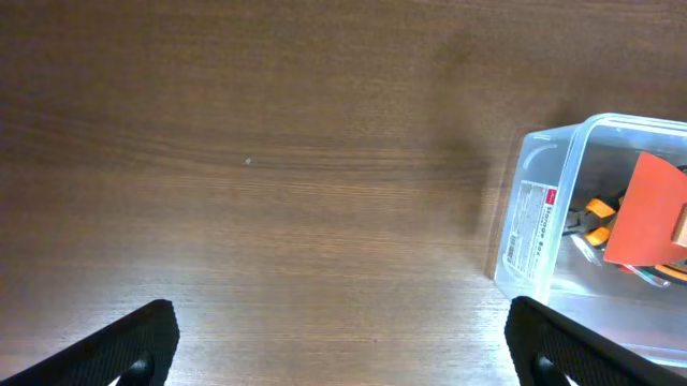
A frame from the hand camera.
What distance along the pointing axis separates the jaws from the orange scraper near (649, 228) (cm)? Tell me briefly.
The axial distance from the jaws to the orange scraper near (649, 228) is 18.5 centimetres.
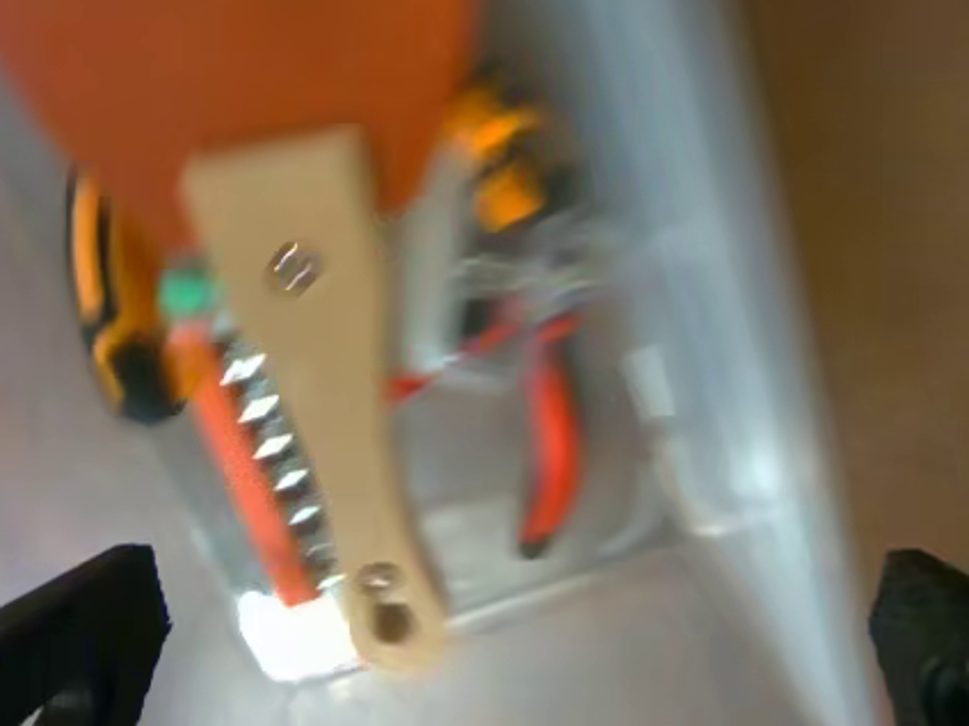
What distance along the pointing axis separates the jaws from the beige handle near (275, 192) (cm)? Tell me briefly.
The axial distance from the jaws to the beige handle near (275, 192) is 7.2 centimetres.
